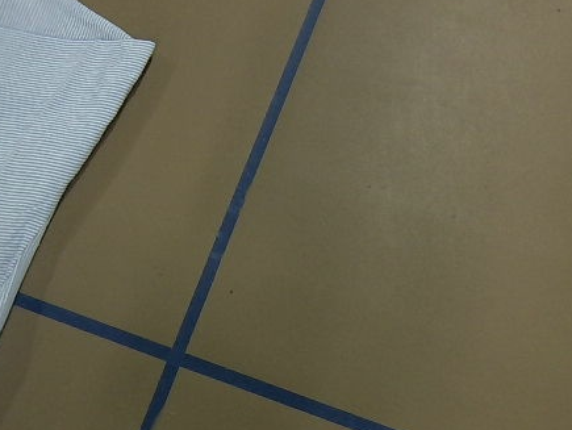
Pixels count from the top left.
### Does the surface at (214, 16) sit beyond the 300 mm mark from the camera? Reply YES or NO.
YES.

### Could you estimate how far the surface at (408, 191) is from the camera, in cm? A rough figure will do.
It's 46 cm away.

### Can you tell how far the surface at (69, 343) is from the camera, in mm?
431 mm.

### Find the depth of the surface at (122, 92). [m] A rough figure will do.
The camera is 0.47 m from the surface at (122, 92).

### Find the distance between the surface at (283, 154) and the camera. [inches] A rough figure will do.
18 in from the camera.

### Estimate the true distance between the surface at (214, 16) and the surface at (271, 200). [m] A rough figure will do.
Somewhere around 0.16 m.

